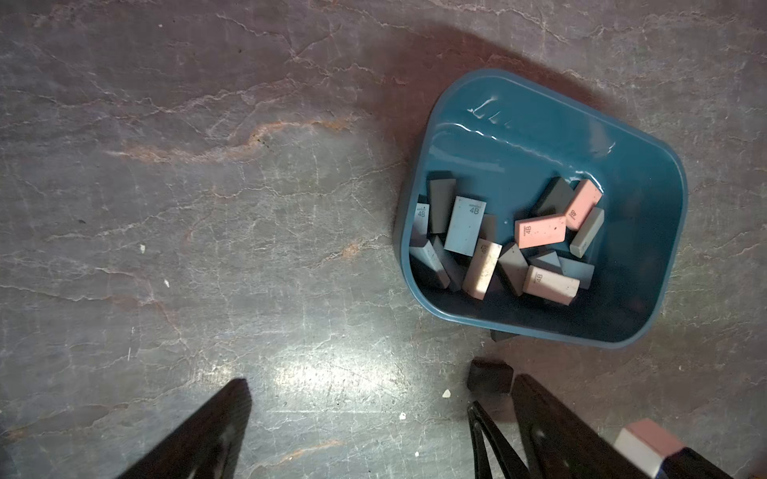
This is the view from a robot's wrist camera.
### Poking the pale grey rectangular rubber eraser at pixel (581, 242) so it moves away from the image's vertical centre line: left or right side?
Left

### Relative to the pale grey rectangular rubber eraser at pixel (581, 242), is the camera's pointing error a rightward one?
No

### Suppose the salmon-pink eraser at pixel (536, 232) is slid to the left in the camera's view while the gripper stays still. Relative to the gripper, is the salmon-pink eraser at pixel (536, 232) moving toward it or away from it?
Toward it

